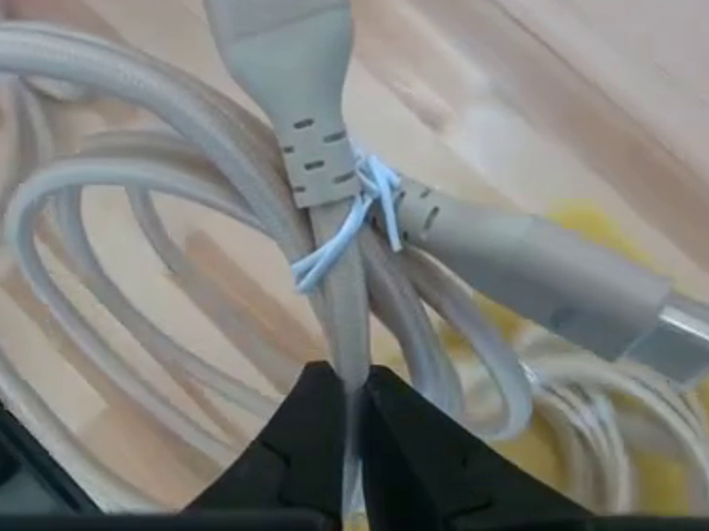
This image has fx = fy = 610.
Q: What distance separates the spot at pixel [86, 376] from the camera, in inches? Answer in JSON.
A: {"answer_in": 15.1}
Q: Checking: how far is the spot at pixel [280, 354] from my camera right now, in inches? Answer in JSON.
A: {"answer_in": 14.9}
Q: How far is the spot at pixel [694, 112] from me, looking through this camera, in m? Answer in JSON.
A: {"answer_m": 0.365}
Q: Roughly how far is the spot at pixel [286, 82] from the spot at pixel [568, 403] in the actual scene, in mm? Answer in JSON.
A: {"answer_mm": 274}
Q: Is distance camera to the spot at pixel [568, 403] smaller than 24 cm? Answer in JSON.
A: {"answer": false}
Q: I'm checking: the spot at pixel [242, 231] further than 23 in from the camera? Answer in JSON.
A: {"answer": false}
